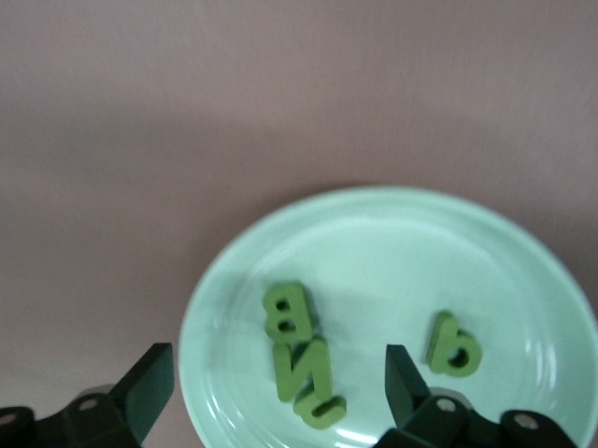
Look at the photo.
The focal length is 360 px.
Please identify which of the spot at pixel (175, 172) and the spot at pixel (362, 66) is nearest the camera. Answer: The spot at pixel (362, 66)
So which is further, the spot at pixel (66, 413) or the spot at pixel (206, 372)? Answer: The spot at pixel (206, 372)
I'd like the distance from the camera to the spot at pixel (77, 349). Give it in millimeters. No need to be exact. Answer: 225 millimetres
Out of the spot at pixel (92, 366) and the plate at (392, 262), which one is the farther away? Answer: The spot at pixel (92, 366)
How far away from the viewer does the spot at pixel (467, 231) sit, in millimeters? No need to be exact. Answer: 158 millimetres
